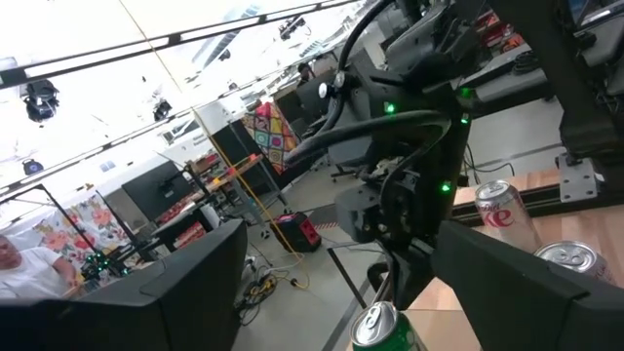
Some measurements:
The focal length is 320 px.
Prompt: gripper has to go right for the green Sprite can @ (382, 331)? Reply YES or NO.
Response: YES.

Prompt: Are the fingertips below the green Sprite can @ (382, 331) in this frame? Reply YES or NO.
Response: NO.

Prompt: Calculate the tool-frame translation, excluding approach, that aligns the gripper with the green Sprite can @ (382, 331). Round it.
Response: Right: 0.06 m, then down: 0.20 m.

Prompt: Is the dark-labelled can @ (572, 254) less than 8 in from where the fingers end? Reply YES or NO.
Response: NO.

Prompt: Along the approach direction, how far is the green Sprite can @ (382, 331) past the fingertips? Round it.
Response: 0.15 m.

